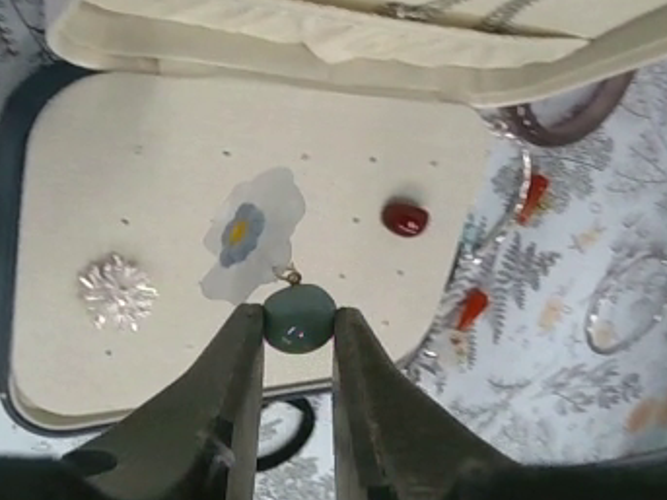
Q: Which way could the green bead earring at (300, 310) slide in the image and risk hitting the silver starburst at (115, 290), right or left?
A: Left
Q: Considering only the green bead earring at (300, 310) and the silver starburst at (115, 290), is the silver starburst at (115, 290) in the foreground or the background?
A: The background
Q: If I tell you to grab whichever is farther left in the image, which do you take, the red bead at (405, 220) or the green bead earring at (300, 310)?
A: The green bead earring
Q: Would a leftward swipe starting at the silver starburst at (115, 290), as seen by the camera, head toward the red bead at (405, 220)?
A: No
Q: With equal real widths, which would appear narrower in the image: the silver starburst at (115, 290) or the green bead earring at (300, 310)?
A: The silver starburst
